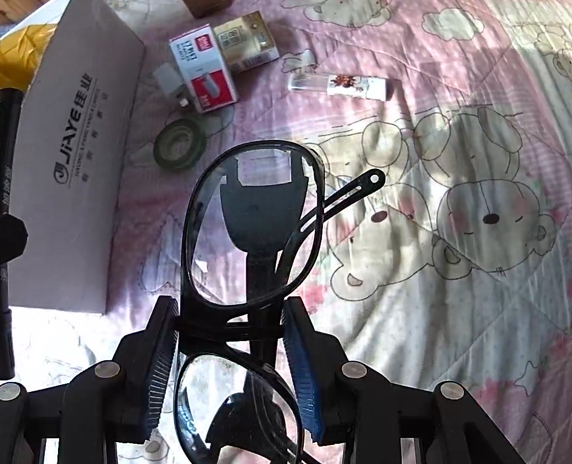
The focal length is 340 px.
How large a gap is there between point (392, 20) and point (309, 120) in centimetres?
13.8

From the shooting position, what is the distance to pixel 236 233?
4.93 inches

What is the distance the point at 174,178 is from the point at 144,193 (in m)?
0.033

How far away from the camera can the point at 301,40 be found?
27.7cm

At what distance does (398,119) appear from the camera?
24.1cm

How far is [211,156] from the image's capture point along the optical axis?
0.888 ft

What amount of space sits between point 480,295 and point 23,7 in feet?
2.695

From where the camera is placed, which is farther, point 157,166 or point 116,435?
point 157,166

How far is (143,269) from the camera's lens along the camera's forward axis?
26.1 cm

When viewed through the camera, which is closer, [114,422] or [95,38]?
[114,422]

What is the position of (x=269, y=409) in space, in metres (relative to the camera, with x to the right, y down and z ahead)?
(-0.004, 0.064, 0.109)

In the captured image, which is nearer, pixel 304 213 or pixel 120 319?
pixel 304 213

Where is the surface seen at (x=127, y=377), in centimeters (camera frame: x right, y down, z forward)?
(-3.9, 3.8, 7.3)

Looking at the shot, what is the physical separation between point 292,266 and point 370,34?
0.249 meters

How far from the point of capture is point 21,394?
0.054 m

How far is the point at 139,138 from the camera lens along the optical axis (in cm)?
29.7

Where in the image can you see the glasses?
(253, 239)

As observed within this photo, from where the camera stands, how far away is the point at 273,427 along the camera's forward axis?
108 millimetres
